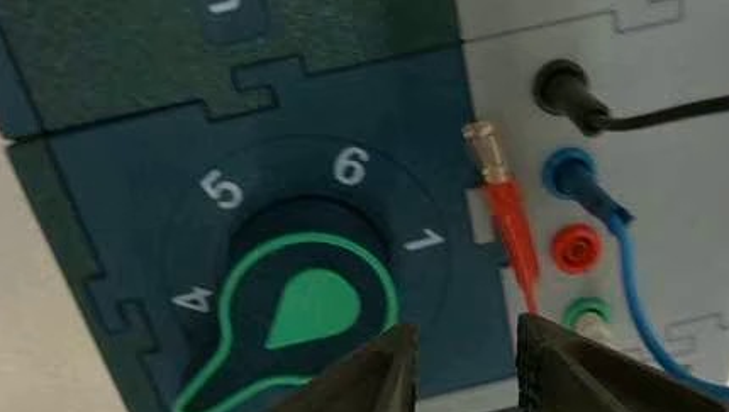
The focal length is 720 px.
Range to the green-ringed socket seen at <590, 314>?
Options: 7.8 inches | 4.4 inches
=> 7.8 inches
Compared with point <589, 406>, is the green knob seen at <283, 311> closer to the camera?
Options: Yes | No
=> No
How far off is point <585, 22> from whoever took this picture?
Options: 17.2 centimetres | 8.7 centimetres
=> 17.2 centimetres
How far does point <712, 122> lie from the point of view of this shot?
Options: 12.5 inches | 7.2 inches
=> 7.2 inches
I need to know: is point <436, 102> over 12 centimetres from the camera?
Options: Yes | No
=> Yes
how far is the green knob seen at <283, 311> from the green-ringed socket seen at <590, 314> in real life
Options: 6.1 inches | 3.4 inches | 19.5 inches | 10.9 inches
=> 3.4 inches
